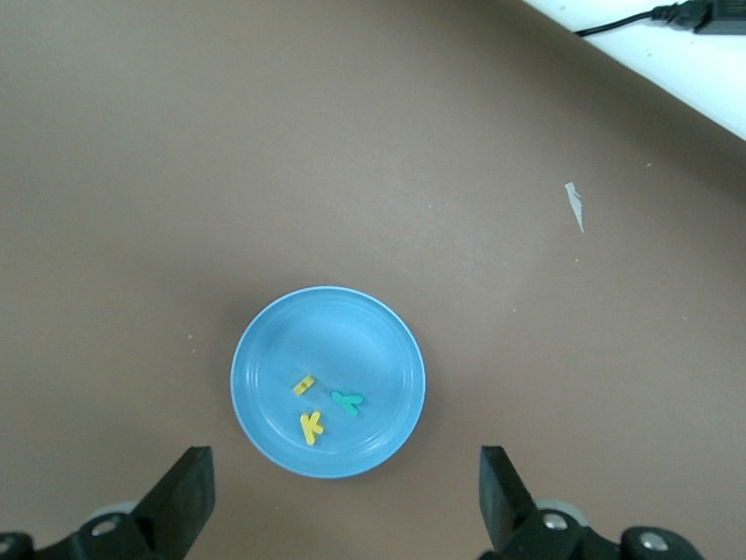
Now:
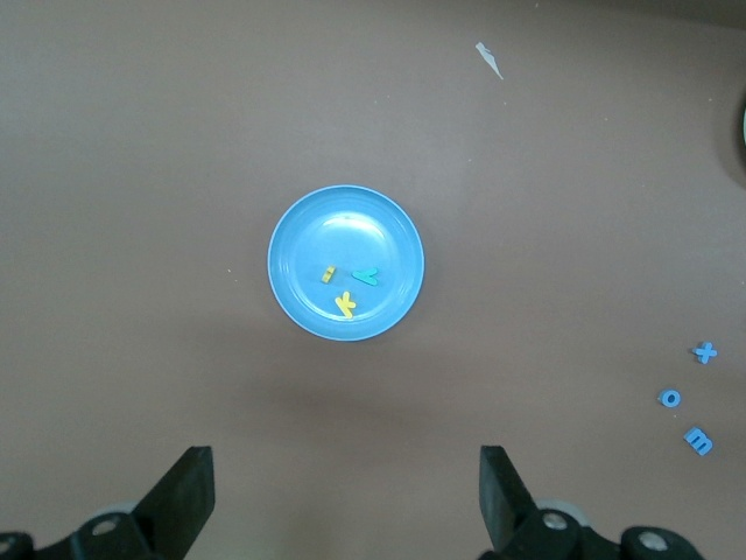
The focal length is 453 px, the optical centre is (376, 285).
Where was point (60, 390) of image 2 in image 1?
out of view
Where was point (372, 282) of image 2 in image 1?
[351, 412]
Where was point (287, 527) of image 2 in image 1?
out of view
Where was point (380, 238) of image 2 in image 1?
[378, 361]
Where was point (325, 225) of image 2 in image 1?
[318, 325]
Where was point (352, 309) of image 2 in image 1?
[317, 435]
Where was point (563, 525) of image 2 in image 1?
on the gripper
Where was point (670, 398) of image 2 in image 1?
out of view
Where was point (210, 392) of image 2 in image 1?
[113, 470]
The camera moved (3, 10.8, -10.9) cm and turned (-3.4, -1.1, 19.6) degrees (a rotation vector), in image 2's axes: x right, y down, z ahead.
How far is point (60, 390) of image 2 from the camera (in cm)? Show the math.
Match in image 1: out of view, so can't triangulate
Estimated depth ≈ 60.8 cm
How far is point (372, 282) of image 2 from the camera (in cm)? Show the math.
Match in image 1: (351, 412)
Lens distortion: small
Without the rotation = (351, 412) rotated by (3.4, 1.1, -19.6) degrees = (399, 383)
Disparity in y = 383 - 282 = 101 px
Pixels from centre = 383 - 285 = 98 px
Depth = (focal length × move down - pixels from centre × move ahead) / disparity = (453 × 10.8 - 98 × (-10.9)) / 101 = (4892.4 - (-1068.2)) / 101 = 5960.6 / 101 = 59.0 cm
